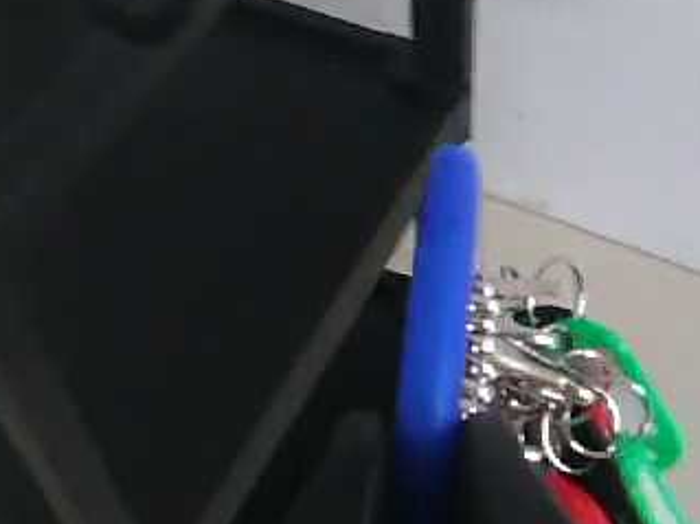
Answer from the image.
Question: Distance, the spot at [615, 97] to the rack @ [99, 272]? Use centimeters. Digits only.
Answer: 26.3

Question: Distance, the spot at [310, 218] to the spot at [602, 251]? Use centimeters. Digits only.
Answer: 25.8

Question: Distance, the spot at [3, 437] to the spot at [216, 297]? Use centimeters. Digits only.
Answer: 7.3

